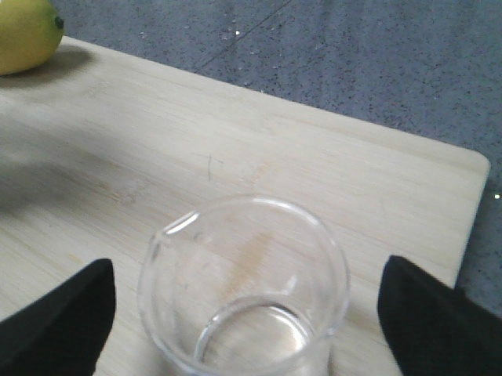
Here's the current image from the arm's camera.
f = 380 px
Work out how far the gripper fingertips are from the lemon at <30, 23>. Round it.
25 cm

